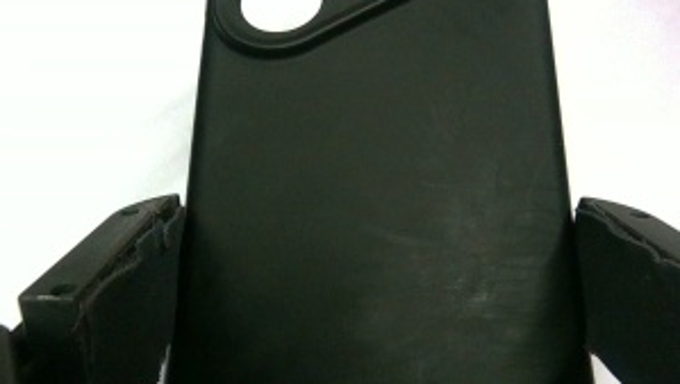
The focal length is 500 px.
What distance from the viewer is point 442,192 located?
0.291 ft

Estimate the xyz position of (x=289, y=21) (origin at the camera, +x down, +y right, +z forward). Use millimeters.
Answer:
(-34, -10, 98)

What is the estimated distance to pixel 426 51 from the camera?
9.8cm

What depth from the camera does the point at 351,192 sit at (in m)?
0.09

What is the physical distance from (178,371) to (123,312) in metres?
0.02

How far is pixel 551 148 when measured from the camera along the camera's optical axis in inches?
3.64

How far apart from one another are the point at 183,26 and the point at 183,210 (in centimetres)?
16.6

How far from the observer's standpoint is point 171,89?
0.21 metres

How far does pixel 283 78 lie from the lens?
0.308 ft

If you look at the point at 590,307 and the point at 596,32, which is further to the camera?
the point at 596,32

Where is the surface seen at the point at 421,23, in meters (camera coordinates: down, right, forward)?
(-0.034, 0.016, 0.100)

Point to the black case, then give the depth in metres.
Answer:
(371,219), 0.087 metres

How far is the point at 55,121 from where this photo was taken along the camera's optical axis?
0.20 meters

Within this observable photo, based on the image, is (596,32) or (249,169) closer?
(249,169)

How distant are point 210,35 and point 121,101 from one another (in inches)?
5.05

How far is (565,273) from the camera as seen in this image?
85 mm

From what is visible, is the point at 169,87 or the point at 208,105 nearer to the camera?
the point at 208,105
